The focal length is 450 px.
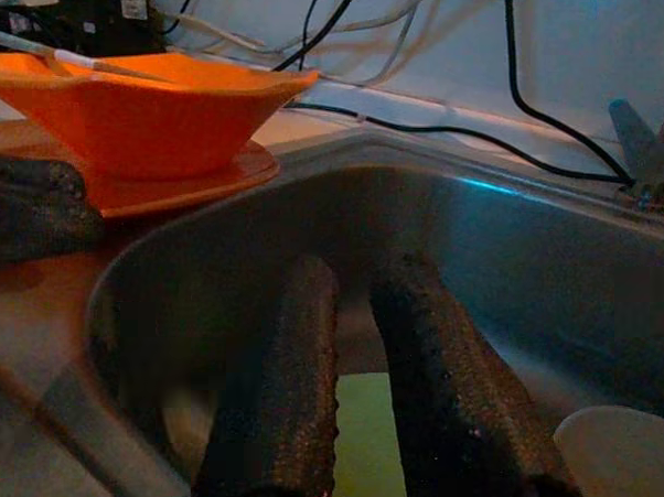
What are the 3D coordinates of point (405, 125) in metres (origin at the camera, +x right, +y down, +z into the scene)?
(0.084, -0.142, 0.505)

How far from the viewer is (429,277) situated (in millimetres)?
87

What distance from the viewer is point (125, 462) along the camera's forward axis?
0.11 meters

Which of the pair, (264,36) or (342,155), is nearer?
(342,155)

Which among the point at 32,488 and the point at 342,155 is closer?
the point at 32,488

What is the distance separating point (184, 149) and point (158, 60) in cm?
15.5

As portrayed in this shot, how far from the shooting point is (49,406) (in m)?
0.12

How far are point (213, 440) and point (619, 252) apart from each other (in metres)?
0.38

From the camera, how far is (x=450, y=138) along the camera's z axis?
1.581 feet

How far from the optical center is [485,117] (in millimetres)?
464

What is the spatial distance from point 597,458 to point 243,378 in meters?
0.32

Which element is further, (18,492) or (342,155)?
(342,155)

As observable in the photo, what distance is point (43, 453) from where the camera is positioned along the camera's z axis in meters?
0.11

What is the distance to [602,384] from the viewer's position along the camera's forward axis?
375 mm

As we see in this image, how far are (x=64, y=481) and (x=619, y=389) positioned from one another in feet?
1.34

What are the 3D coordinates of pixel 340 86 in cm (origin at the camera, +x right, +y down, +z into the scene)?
(1.0, -20.1, 54.4)

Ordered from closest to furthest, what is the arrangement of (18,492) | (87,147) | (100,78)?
(18,492) → (100,78) → (87,147)

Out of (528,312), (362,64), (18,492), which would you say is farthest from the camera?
(362,64)

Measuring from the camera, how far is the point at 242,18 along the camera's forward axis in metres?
0.59

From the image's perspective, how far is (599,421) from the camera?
0.32 metres

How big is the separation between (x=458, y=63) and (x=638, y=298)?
28.6 centimetres

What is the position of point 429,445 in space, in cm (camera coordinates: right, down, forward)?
(1.4, 2.9, 6.4)

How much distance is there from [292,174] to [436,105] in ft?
0.76
